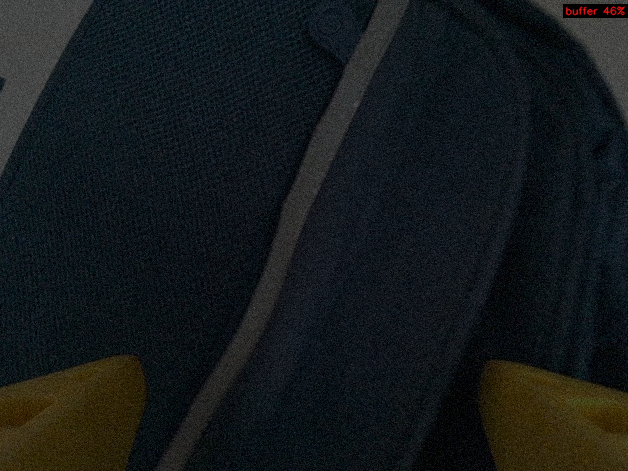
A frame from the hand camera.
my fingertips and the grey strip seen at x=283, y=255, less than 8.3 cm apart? Yes
